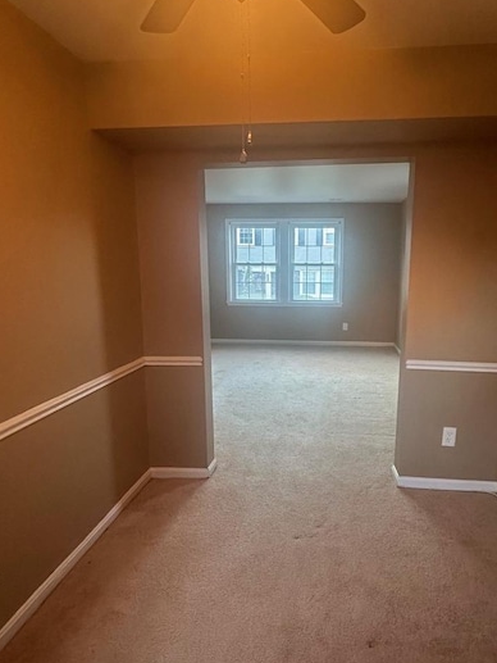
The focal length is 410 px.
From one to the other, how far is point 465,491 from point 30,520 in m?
2.40

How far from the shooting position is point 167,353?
8.88 ft

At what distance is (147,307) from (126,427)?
29.8 inches

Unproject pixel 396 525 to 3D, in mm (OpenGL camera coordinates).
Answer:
(848, -1094, -2174)

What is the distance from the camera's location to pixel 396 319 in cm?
644

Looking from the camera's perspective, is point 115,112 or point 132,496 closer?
point 115,112

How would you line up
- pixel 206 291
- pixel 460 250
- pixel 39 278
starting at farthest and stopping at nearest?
pixel 206 291, pixel 460 250, pixel 39 278

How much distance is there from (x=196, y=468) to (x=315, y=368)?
119 inches

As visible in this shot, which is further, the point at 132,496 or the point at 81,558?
the point at 132,496

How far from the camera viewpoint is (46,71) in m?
1.86

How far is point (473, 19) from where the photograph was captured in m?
1.58

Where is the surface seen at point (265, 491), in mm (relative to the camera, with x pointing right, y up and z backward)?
(132, -1034, -2580)

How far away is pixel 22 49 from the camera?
67.9 inches

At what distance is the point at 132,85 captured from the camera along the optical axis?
2.09 meters

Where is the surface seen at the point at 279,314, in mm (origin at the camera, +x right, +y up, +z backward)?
(602, 271, -7002)

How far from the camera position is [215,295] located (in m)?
7.15

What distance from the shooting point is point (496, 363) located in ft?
7.56

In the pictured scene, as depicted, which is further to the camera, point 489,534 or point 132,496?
point 132,496

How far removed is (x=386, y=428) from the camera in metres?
3.45

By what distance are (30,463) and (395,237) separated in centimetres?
608

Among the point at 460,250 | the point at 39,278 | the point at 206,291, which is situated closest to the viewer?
the point at 39,278

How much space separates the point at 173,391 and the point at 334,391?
235 centimetres

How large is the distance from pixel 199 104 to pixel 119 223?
0.79 metres
